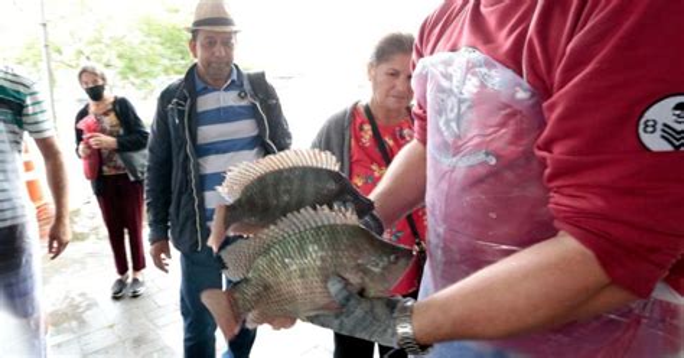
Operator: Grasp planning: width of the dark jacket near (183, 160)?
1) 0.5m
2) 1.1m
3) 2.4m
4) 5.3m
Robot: 1
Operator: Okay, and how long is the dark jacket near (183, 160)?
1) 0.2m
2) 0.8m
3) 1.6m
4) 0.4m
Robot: 2
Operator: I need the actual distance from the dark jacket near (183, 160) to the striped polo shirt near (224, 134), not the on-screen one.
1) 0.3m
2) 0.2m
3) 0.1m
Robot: 2
